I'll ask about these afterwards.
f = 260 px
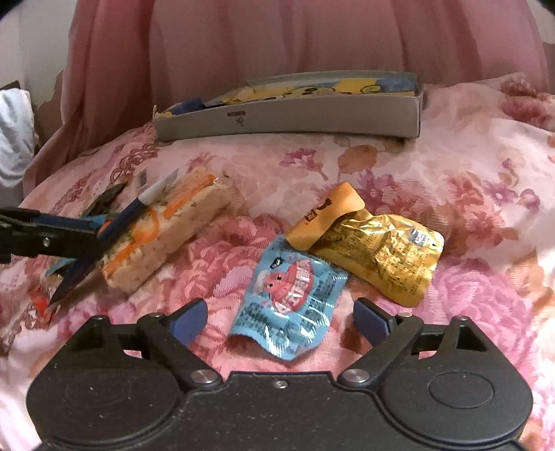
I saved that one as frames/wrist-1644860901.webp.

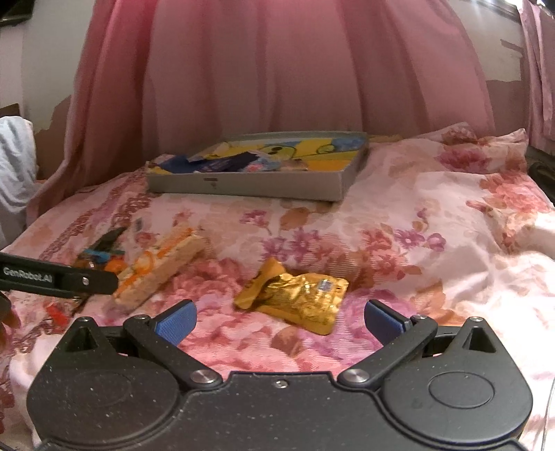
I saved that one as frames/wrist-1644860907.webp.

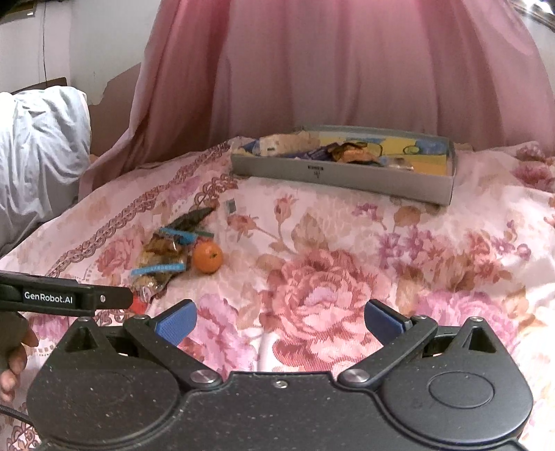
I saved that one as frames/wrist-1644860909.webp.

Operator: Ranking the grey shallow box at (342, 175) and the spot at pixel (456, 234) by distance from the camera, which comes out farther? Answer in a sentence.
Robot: The grey shallow box at (342, 175) is the more distant one.
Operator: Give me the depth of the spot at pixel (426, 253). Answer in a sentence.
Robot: It's about 24.9 centimeters away.
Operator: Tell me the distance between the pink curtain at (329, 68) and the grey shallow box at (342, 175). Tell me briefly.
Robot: Somewhere around 40.6 centimeters.
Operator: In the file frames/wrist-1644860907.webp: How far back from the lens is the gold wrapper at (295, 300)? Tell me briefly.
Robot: 24.0 centimeters from the camera.
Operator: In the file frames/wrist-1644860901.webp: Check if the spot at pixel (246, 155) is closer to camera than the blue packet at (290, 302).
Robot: No.
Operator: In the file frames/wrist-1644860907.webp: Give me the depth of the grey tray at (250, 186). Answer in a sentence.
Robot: I'd estimate 32.6 centimeters.
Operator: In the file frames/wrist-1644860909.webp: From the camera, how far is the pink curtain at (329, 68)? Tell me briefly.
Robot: Looks like 53.9 centimeters.
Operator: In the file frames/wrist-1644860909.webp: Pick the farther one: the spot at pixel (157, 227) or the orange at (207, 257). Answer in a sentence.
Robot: The spot at pixel (157, 227) is the more distant one.
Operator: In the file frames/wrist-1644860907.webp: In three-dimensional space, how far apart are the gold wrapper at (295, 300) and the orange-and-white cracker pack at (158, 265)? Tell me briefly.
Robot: Roughly 15.1 centimeters in a straight line.
